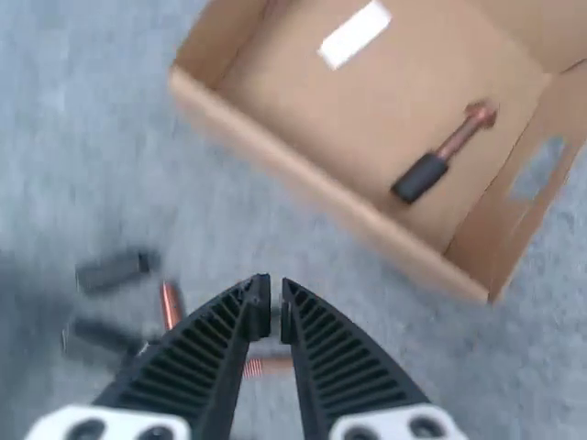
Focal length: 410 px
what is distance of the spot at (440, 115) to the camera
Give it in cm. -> 27.2 centimetres
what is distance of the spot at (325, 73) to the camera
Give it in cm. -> 26.2 centimetres
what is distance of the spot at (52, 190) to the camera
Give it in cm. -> 23.6 centimetres
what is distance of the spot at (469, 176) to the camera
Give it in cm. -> 27.3 centimetres
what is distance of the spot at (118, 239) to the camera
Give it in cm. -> 23.9 centimetres
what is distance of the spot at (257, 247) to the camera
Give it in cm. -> 25.1 centimetres
